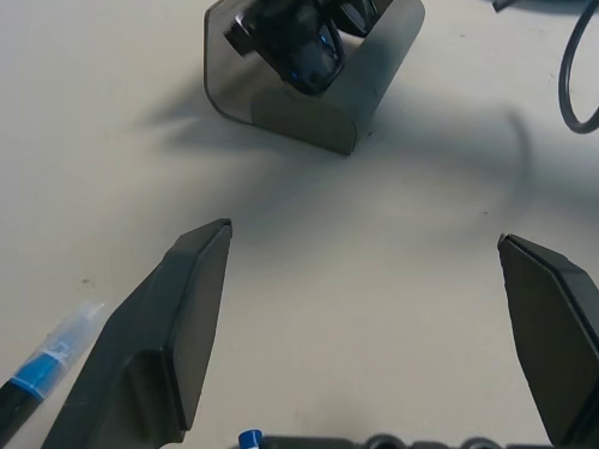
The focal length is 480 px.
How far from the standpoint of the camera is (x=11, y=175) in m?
0.25

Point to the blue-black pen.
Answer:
(14, 389)

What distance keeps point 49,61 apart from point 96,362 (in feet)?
1.00

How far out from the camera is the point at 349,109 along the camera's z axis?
24.9 centimetres

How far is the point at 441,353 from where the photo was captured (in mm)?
183

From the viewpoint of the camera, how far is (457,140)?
0.906 ft

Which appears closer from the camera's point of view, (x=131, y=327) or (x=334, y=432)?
(x=131, y=327)

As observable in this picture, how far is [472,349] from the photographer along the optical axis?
18.4 cm

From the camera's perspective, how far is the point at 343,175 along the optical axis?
9.93 inches

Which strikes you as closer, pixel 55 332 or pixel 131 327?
pixel 131 327

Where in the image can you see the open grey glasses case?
[338, 109]

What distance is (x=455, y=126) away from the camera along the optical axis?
0.943ft

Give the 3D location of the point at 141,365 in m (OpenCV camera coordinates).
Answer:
(-0.026, 0.023, 0.079)

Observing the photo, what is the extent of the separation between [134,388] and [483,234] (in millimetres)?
188

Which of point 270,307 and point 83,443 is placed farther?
point 270,307

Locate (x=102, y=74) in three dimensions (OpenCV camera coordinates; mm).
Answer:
(-126, -96, 310)

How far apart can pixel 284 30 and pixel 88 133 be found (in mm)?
124

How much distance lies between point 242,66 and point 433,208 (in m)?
0.15

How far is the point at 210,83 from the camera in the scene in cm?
28.5
